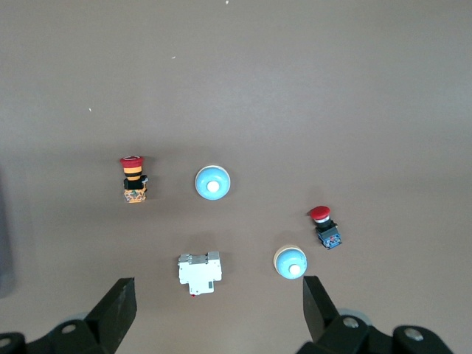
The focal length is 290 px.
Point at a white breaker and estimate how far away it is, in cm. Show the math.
Pixel: (199, 271)
Endpoints: (178, 275), (221, 272)
Apparent span = √((221 - 178)² + (275 - 272)²) = 43 px
Real span ≈ 7.8 cm
Depth = focal length × real span / apparent span = 290 × 7.8 / 43 = 52.6 cm
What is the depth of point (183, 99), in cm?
49.6
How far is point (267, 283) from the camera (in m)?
0.58
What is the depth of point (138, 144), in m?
0.50
